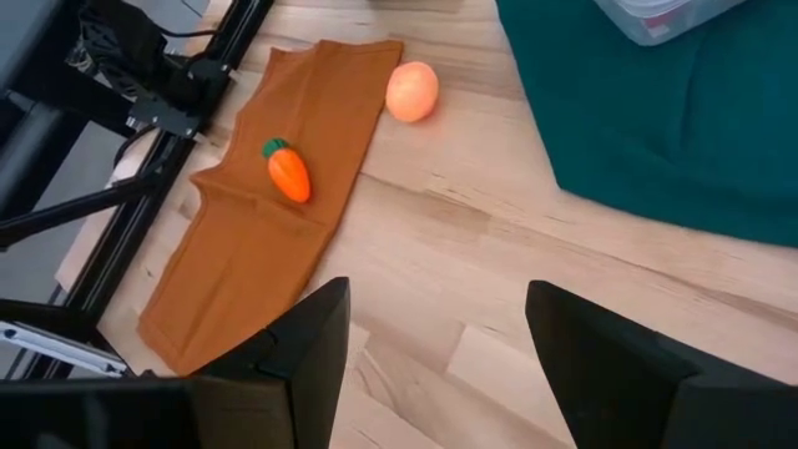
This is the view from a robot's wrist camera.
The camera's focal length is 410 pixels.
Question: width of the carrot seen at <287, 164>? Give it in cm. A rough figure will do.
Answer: about 4 centimeters

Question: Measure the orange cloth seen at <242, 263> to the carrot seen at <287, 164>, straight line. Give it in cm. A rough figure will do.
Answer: about 13 centimeters

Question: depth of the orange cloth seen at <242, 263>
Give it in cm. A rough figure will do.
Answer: about 47 centimeters

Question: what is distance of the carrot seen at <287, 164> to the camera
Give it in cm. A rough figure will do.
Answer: about 45 centimeters

